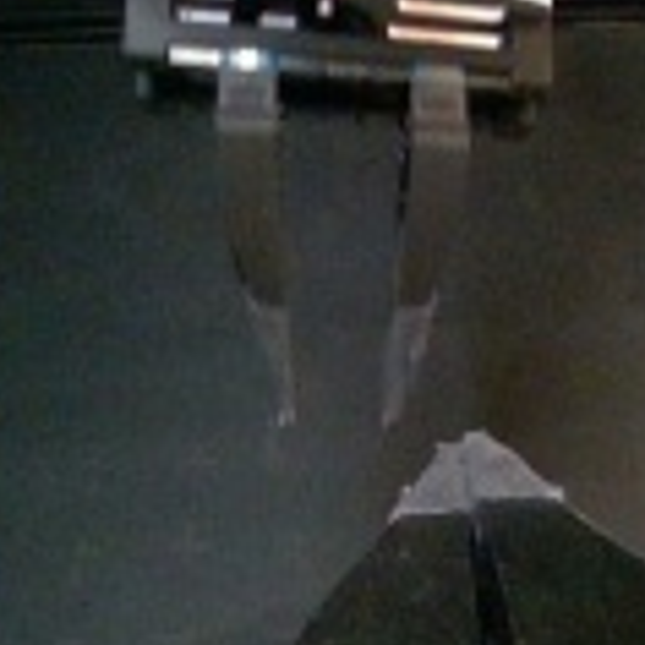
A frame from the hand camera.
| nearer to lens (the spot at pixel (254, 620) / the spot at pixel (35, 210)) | The spot at pixel (254, 620). |
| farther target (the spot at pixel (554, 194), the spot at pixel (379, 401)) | The spot at pixel (554, 194). |
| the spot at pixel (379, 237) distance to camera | 0.569 m. |
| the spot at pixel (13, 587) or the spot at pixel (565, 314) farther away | The spot at pixel (565, 314). |
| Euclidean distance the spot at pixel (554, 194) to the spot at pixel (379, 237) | 0.126 m. |
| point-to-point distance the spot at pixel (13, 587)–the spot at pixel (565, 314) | 0.323 m. |
